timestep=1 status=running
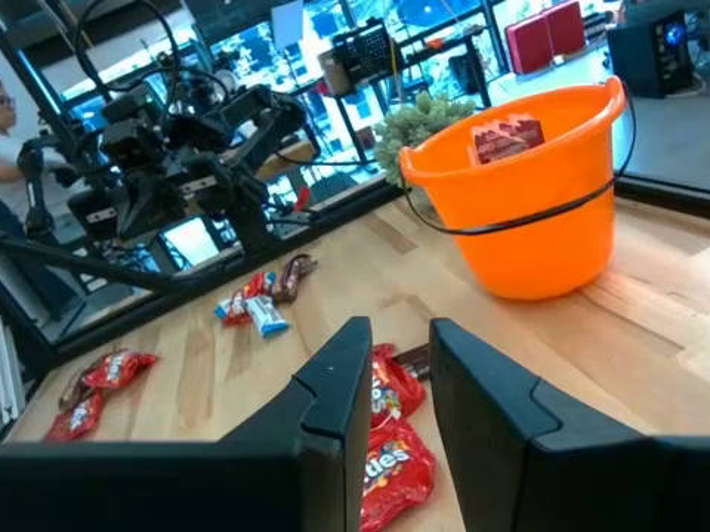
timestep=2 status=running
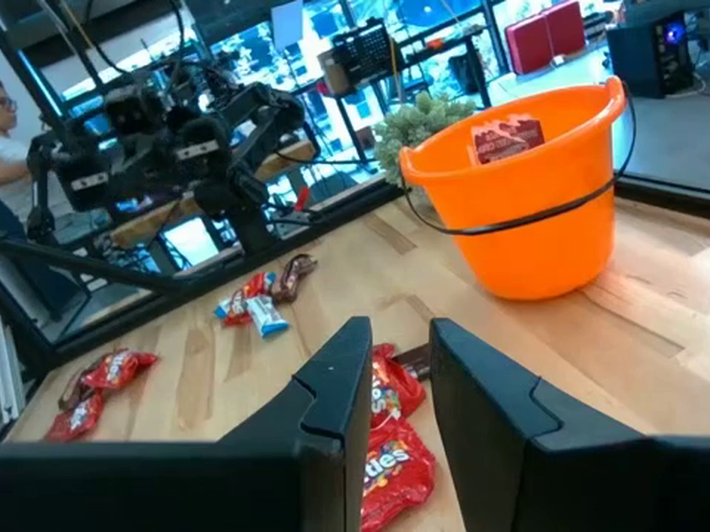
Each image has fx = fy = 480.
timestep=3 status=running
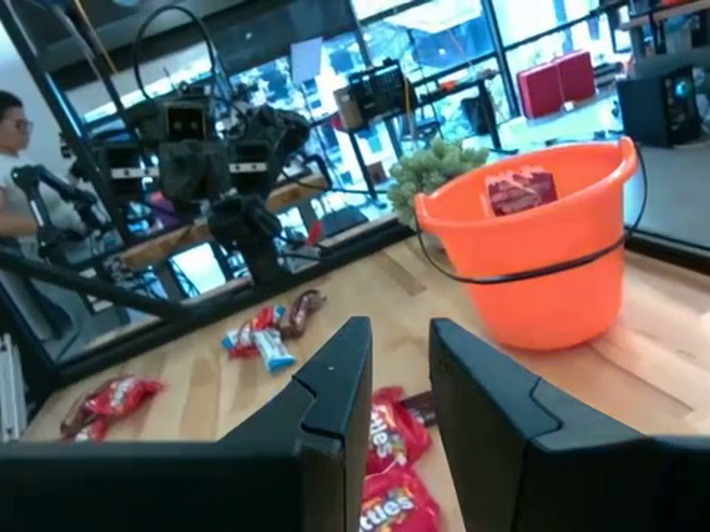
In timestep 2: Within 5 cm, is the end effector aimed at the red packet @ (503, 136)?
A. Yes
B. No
B. No
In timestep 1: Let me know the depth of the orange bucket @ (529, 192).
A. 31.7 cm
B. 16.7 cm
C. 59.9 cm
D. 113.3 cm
A. 31.7 cm
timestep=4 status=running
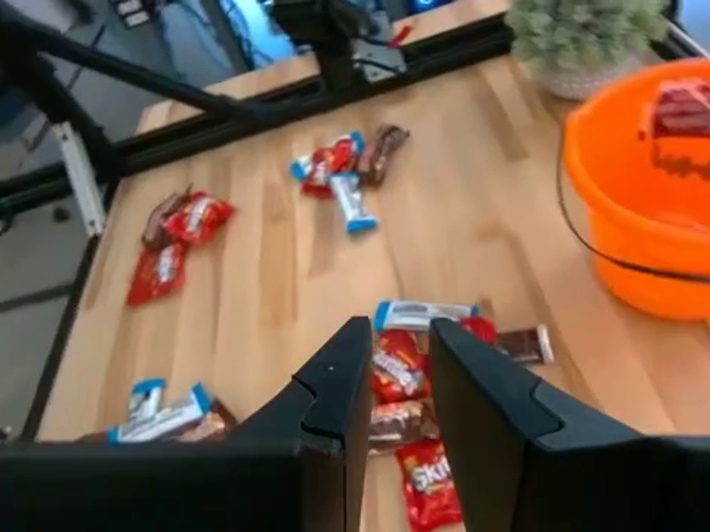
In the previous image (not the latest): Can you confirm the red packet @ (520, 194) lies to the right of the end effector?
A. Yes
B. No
A. Yes
